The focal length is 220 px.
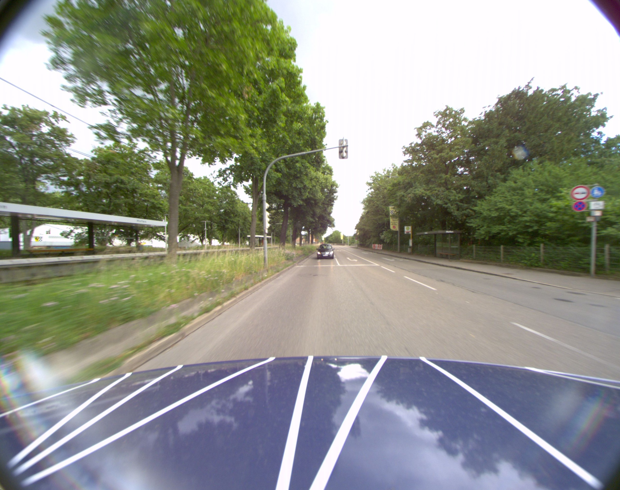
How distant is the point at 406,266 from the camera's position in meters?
15.2

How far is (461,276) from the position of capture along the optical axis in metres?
11.0

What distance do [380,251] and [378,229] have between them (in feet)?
32.5

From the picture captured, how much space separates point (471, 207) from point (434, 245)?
907 cm

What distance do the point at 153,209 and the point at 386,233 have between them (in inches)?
1331

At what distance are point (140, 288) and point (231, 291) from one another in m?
2.90

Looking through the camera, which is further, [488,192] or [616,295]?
[488,192]

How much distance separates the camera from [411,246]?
2716 cm

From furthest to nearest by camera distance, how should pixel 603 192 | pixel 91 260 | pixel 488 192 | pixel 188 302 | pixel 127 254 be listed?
1. pixel 127 254
2. pixel 488 192
3. pixel 91 260
4. pixel 603 192
5. pixel 188 302

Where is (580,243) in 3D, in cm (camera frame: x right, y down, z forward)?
(1194, -18, 967)

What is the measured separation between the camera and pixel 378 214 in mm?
41380

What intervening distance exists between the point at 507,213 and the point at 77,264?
26921mm

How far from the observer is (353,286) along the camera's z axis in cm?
836

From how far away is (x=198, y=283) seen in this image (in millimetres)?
5359

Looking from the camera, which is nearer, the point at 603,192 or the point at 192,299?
the point at 192,299

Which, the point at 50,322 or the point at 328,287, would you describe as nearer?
the point at 50,322

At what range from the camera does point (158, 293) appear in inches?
184

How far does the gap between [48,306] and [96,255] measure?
19.2 metres

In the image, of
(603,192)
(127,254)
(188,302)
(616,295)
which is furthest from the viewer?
(127,254)

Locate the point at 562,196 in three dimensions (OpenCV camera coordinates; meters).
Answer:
(12.18, -2.48, 10.54)

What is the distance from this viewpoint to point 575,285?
7.92m

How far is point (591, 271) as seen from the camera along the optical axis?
28.1 feet

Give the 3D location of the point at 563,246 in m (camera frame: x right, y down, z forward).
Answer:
(12.20, -0.04, 10.54)
